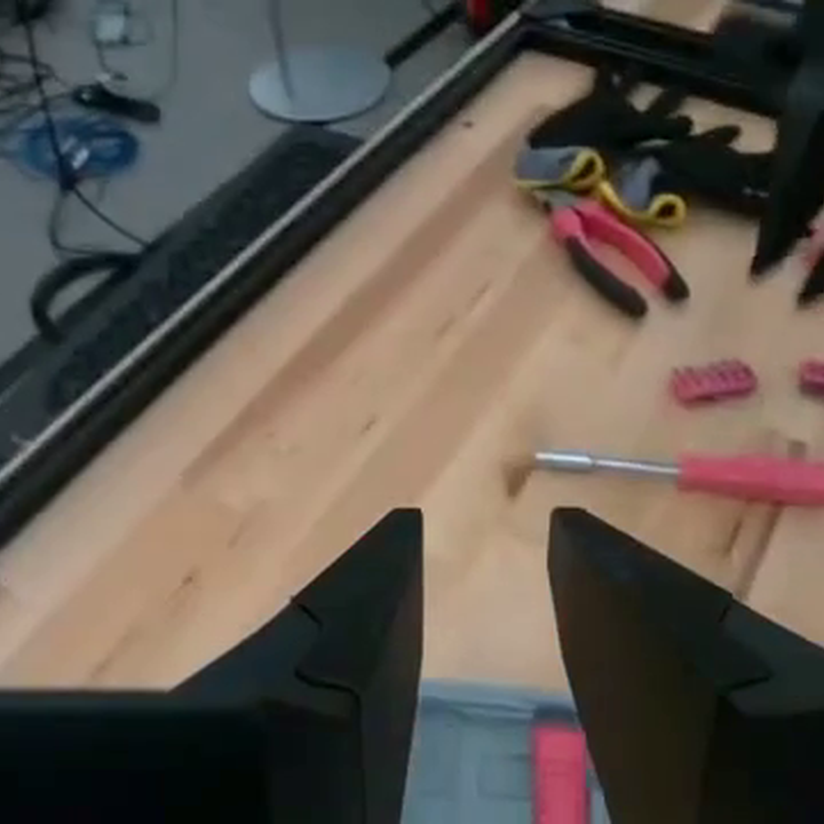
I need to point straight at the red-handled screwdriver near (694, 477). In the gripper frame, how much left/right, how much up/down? You'd move 13.8 centimetres right and 11.6 centimetres down.
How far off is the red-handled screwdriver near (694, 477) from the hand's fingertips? That's about 33.5 centimetres.
